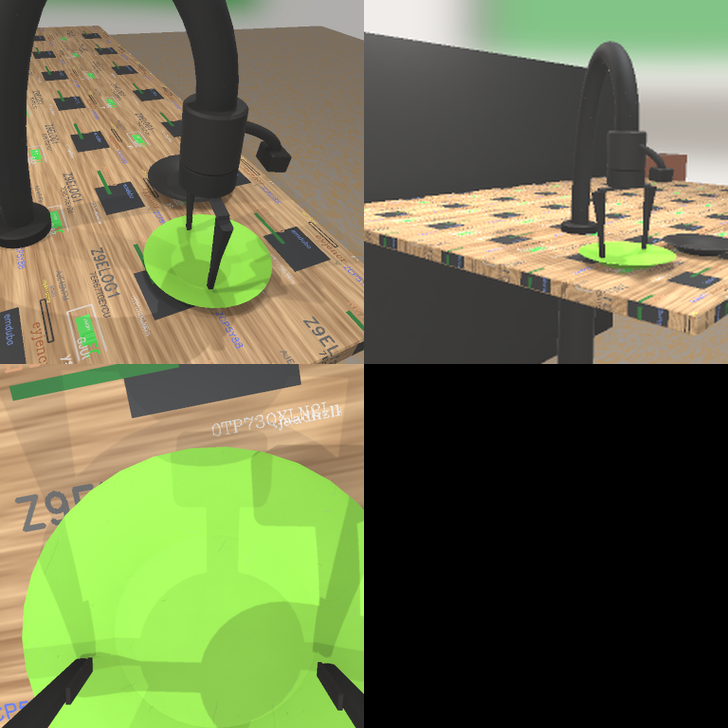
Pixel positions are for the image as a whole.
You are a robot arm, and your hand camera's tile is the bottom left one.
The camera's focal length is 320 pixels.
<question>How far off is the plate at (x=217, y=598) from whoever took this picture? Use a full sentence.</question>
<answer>The distance between the lens and the plate at (x=217, y=598) is 159 mm.</answer>
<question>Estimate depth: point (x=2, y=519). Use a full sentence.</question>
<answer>Point (x=2, y=519) has a depth from the camera of 167 mm.</answer>
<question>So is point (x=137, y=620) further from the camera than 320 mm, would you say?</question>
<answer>nope</answer>
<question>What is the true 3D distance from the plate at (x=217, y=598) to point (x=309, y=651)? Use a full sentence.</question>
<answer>The plate at (x=217, y=598) and point (x=309, y=651) sit about 55 mm from each other.</answer>
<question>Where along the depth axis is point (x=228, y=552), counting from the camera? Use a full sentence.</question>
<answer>Along the camera's viewing axis, point (x=228, y=552) is 155 mm out.</answer>
